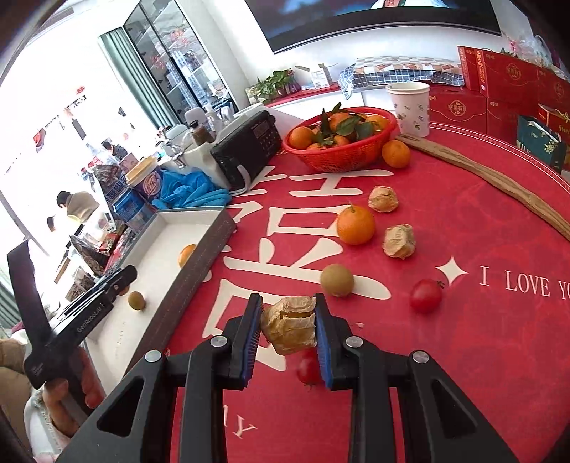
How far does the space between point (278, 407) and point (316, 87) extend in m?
1.850

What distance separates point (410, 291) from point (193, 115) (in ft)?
1.274

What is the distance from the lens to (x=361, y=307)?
0.156 m

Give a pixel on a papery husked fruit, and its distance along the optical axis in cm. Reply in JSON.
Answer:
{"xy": [289, 326], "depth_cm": 9.9}

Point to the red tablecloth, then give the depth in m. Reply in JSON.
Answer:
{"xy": [463, 338], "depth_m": 0.104}

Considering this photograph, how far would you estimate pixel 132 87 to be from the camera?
4.949 feet

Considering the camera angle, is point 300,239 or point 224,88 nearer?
point 300,239

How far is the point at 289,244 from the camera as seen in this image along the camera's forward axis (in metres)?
0.231

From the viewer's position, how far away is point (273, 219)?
0.270 m

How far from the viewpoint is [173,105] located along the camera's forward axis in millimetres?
1957

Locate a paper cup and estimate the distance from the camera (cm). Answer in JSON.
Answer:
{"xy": [412, 107], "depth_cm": 23.8}

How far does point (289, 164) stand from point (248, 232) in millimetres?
155

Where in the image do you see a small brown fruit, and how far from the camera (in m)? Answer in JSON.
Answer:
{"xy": [136, 300], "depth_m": 0.240}

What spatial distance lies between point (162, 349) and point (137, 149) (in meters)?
3.340

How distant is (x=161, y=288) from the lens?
0.873 feet

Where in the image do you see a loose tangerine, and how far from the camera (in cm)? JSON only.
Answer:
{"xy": [395, 153], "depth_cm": 22.5}

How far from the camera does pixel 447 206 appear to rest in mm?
178

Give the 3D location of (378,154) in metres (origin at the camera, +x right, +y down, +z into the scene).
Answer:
(0.117, -0.115, 0.248)

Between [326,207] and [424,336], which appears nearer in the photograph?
[424,336]

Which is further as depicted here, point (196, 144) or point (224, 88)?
point (224, 88)

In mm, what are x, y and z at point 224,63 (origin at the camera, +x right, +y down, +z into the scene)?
(-572, -1640, 1439)

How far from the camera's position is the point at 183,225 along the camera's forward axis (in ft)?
1.156

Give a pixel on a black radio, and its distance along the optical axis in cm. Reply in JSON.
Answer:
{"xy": [246, 150], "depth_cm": 33.7}
